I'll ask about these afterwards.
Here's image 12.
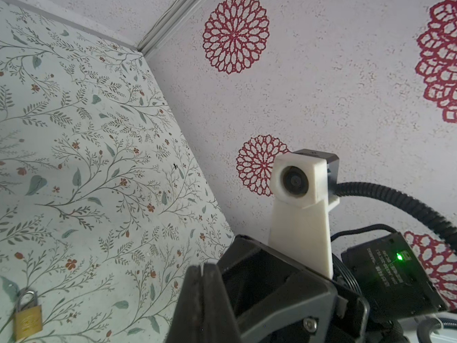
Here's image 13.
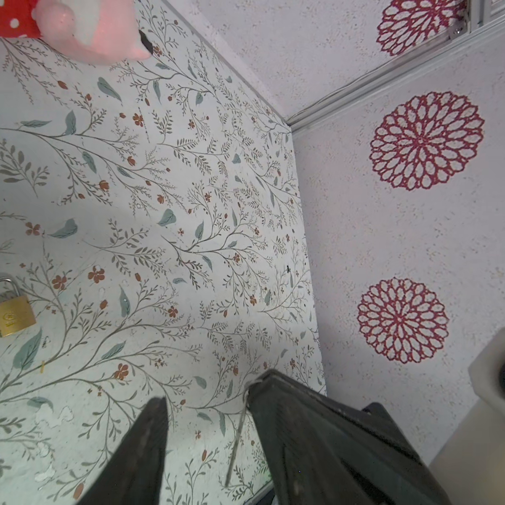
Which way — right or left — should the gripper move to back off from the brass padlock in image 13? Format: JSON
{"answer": "right"}
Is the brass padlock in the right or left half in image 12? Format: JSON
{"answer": "left"}
